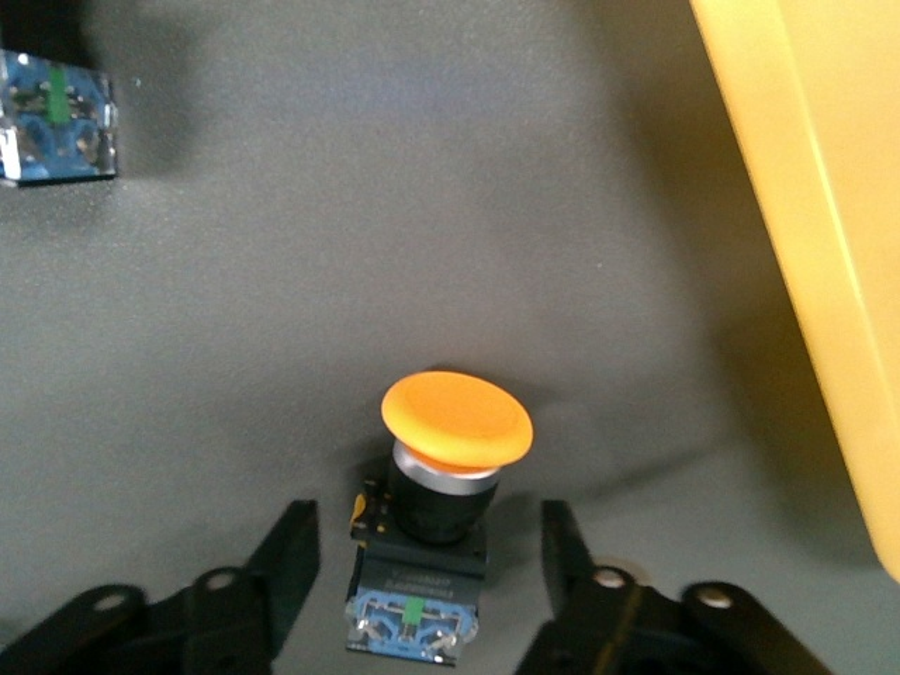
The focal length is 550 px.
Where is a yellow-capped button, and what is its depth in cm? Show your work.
Position in the image: (457, 421)
Opposite edges: (381, 410), (531, 433)
Size in the image = sqrt((531 - 381)^2 + (433 - 410)^2) = 152 px
Physical size: about 3.9 cm
Depth = focal length * physical size / size in the image = 550 * 3.9 / 152 = 14.1 cm
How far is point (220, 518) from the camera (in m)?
0.171
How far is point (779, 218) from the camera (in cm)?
11.4
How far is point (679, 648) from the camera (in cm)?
9.9
